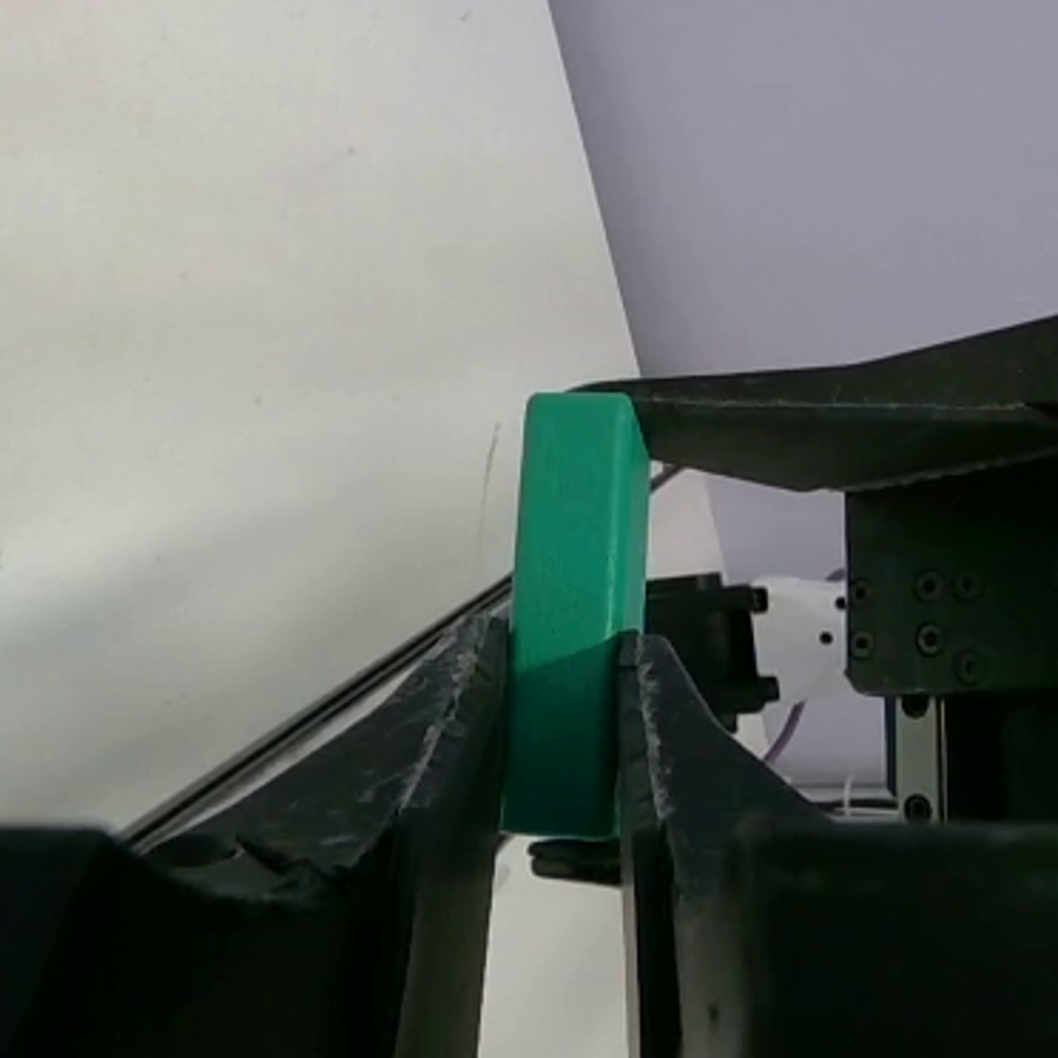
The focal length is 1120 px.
please estimate depth for the green block
Report lengths in cm. Tell me briefly.
Answer: It's 14.8 cm away.
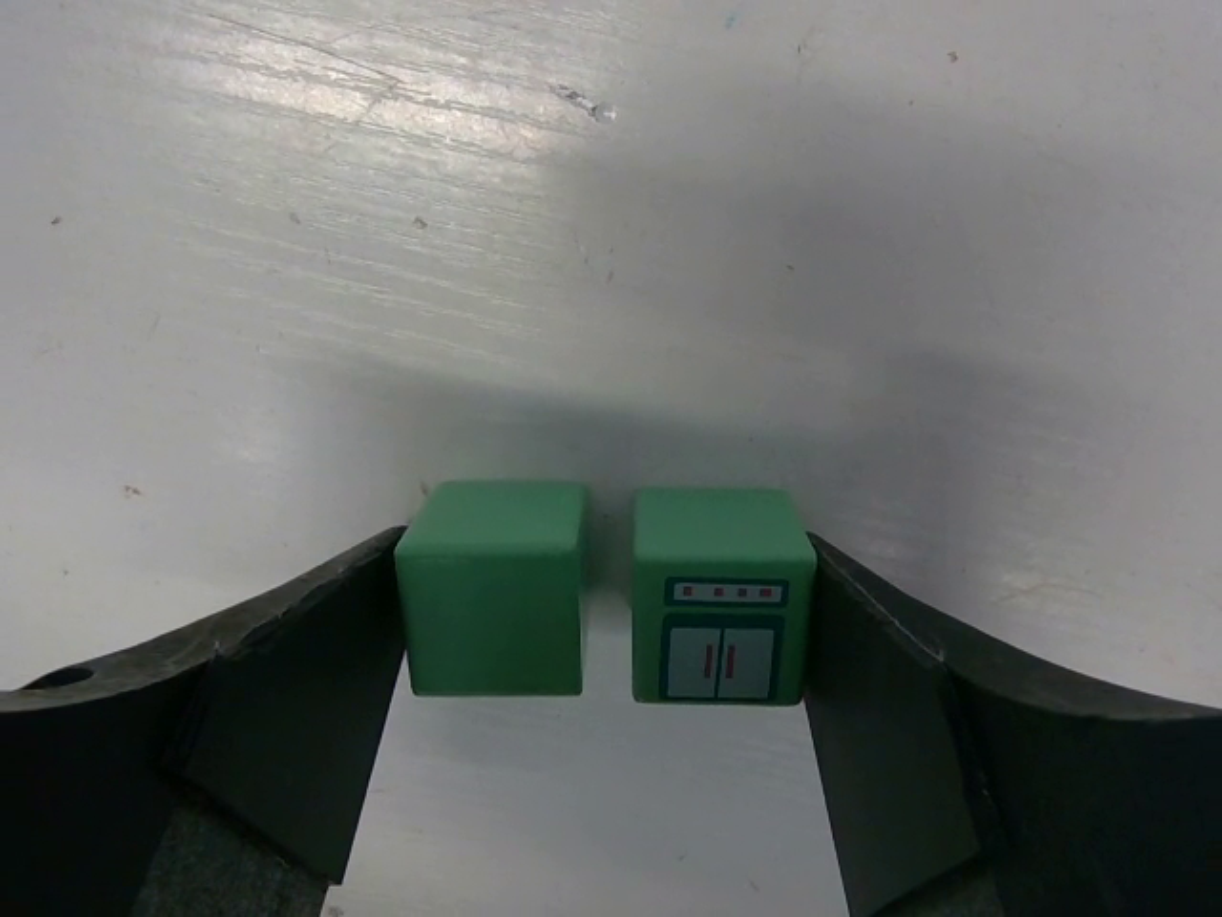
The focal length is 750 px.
please estimate depth for the plain green cube at (495,583)
Report lengths in cm. Tell me briefly.
Answer: It's 12.1 cm away.
